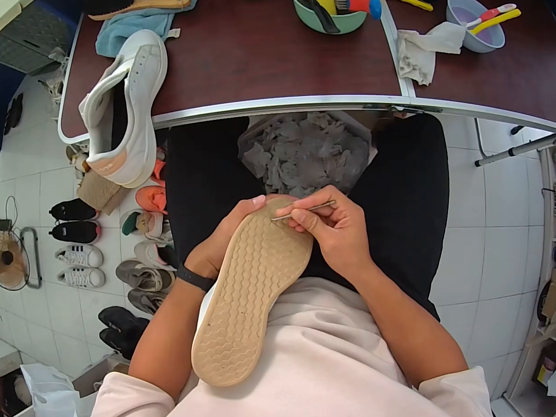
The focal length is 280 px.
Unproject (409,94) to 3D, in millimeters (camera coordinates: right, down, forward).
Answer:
(188, -158, 338)

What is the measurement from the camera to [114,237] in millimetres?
1011

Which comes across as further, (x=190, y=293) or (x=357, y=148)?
(x=357, y=148)

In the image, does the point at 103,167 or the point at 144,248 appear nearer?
the point at 103,167

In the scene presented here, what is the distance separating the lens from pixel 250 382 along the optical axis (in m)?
0.285

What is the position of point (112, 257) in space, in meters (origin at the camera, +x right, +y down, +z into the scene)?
(-0.688, 0.202, 1.011)

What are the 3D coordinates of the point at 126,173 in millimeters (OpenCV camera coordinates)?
(-191, -47, 318)

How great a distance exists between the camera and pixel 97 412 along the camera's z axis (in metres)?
0.225

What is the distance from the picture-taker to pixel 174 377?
1.041 feet

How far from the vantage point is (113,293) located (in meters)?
1.007

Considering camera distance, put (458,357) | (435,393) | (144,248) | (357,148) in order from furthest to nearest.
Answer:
(144,248) → (357,148) → (458,357) → (435,393)

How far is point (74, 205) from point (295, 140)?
0.911m

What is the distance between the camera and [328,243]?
330 mm

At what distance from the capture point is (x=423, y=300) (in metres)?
0.372

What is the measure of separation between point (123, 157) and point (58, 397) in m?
0.712

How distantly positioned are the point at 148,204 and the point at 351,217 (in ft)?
2.672

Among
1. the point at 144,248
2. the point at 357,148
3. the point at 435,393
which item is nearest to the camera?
the point at 435,393

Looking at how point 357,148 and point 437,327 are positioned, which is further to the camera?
point 357,148

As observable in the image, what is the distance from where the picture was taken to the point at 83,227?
0.946 metres

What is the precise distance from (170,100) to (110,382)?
1.338ft

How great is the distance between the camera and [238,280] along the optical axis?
31.3cm

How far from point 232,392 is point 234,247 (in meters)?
0.176

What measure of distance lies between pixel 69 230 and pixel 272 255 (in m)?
1.047
